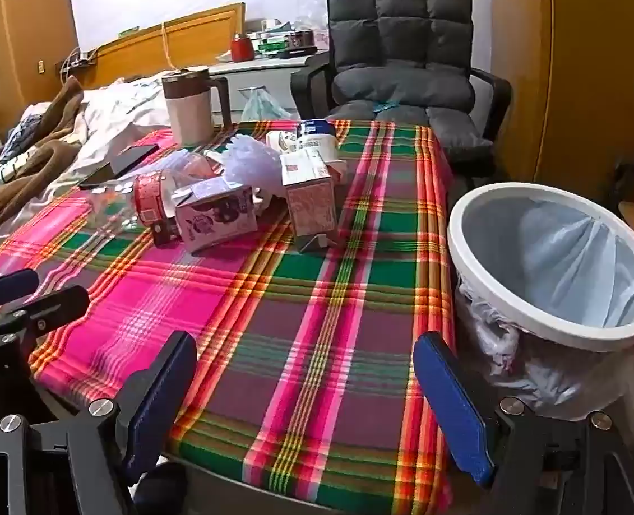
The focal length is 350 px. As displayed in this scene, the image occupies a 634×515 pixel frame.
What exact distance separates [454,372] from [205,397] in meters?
0.152

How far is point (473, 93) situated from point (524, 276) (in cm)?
65.6

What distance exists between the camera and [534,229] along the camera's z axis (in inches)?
14.38

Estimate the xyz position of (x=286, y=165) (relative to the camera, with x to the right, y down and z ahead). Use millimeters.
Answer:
(-24, -73, 269)

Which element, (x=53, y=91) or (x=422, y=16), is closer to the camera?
(x=422, y=16)

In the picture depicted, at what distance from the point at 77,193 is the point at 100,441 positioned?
1.807 ft

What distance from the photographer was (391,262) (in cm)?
27.6

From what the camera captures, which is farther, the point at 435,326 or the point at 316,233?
the point at 316,233

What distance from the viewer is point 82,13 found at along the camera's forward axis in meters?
1.467

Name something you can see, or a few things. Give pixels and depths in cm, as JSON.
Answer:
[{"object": "bin", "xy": [557, 264], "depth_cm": 35.4}]

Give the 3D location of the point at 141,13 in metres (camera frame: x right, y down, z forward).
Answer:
(-0.967, -1.364, 1.384)

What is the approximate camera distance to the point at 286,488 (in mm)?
143

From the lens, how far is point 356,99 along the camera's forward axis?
90.0cm

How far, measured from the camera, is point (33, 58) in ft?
4.412

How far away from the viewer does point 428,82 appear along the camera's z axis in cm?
82.8

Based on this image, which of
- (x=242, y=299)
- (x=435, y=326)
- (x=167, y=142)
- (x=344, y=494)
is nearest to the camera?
(x=344, y=494)

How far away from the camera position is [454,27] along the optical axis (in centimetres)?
73.3

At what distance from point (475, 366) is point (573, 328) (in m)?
0.096
